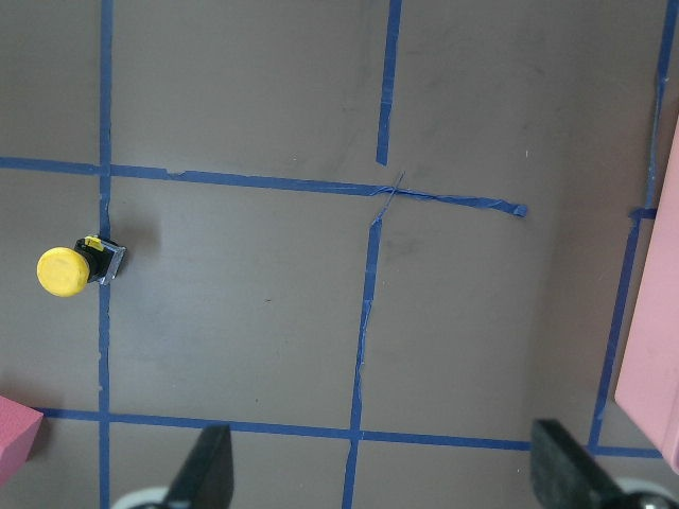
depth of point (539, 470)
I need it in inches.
It's roughly 5.5in from the lens.
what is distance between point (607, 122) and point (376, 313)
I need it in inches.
The distance is about 10.4in.
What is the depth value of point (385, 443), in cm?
Looks like 48.1cm.
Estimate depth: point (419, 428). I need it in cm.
The camera is 47.9cm from point (419, 428).
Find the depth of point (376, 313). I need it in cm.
That's 45.9cm.
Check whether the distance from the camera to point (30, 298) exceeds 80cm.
nope
